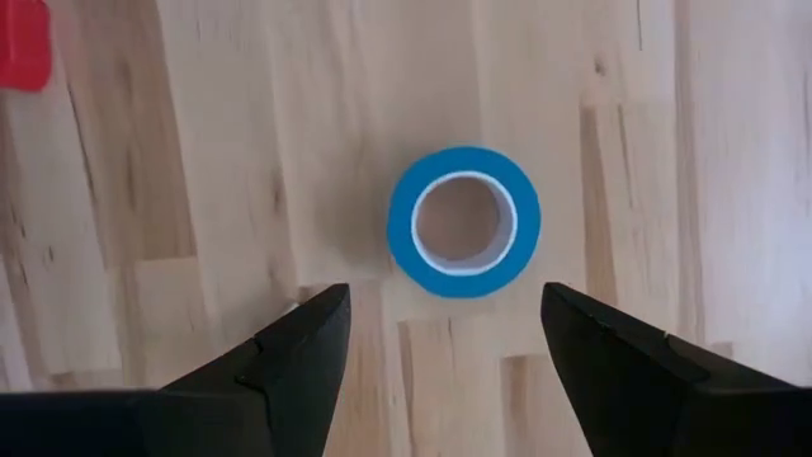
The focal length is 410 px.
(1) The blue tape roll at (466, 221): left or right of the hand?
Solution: right
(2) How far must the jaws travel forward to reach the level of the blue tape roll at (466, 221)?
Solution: around 81mm
